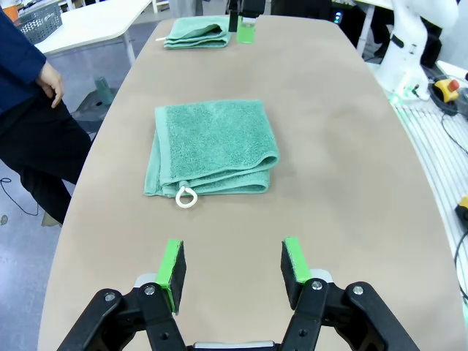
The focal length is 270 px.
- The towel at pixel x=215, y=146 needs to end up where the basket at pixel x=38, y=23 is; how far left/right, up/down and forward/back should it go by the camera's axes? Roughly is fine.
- 85 cm left, 65 cm up, 40 cm forward.
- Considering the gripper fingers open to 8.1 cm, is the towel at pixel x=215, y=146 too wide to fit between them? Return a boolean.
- True
